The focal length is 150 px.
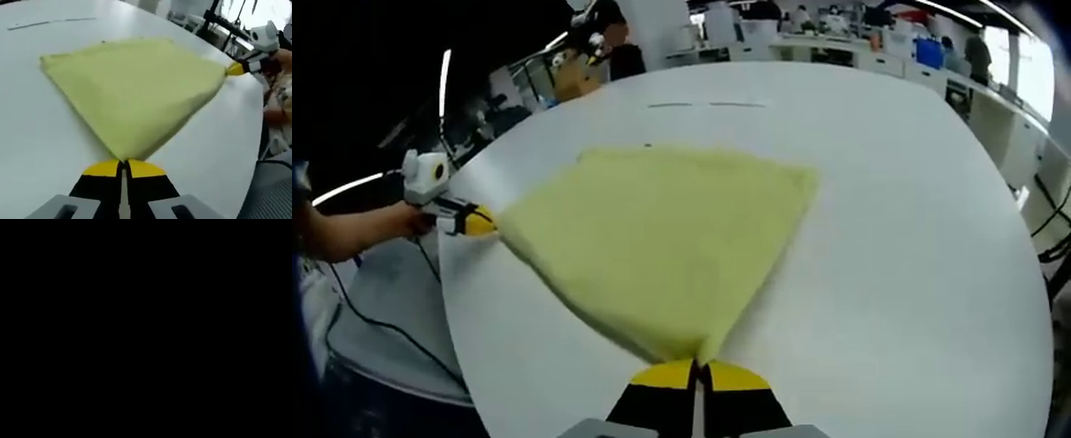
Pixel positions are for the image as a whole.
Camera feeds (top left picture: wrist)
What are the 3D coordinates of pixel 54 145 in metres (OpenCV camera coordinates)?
(-0.083, 0.035, 0.120)

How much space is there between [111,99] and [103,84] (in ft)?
0.097

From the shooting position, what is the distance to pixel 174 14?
9.374ft

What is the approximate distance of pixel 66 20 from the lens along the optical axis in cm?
34.9

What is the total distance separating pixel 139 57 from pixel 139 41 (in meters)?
0.091

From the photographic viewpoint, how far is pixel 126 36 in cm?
35.5

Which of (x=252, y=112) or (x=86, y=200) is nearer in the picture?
(x=86, y=200)

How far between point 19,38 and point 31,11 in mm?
285

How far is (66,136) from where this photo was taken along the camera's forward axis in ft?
0.432

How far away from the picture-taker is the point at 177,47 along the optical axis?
394 mm

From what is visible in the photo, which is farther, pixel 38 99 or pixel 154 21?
pixel 154 21

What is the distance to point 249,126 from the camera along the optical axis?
25.0 cm

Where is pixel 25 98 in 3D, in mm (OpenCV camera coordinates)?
(-141, -10, 138)

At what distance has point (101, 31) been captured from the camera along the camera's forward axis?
0.339 m

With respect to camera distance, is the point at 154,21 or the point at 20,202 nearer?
the point at 20,202

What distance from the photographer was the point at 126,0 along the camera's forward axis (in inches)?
95.04

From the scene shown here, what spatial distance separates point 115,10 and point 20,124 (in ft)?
2.146

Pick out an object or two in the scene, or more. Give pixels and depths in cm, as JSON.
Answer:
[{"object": "yellow cloth", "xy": [134, 88], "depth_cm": 20.1}]
